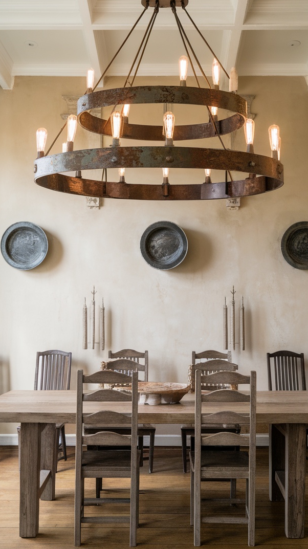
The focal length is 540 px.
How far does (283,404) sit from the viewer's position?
12.7 ft

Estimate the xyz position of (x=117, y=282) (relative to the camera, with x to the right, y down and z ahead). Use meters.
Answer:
(-0.39, 0.08, 5.76)

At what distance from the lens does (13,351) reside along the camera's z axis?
5763 mm

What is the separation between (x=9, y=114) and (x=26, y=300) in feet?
6.72

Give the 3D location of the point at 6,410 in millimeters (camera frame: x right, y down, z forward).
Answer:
(-979, 905, 3615)

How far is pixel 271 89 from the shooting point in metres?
5.86

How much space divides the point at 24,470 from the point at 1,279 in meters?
2.64

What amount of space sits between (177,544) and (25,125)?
14.5 feet

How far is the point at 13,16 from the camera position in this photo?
4715 millimetres

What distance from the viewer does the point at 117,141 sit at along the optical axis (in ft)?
9.39

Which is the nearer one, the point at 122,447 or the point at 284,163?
the point at 122,447

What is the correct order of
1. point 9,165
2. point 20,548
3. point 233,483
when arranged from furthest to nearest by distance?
point 9,165, point 233,483, point 20,548

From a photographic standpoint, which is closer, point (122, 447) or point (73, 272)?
point (122, 447)

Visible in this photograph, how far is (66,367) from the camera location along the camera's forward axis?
18.2 ft

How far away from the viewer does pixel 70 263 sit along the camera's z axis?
5.78 metres

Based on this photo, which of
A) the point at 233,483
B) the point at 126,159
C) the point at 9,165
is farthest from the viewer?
the point at 9,165

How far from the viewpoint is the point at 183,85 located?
9.61 feet

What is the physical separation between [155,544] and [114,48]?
4.56 metres

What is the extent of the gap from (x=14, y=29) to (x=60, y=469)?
410 cm

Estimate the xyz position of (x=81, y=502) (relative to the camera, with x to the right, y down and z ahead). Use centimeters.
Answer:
(-46, 145, 346)

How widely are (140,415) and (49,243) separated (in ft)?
9.01

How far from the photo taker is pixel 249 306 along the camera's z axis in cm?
573

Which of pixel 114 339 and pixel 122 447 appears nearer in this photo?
pixel 122 447
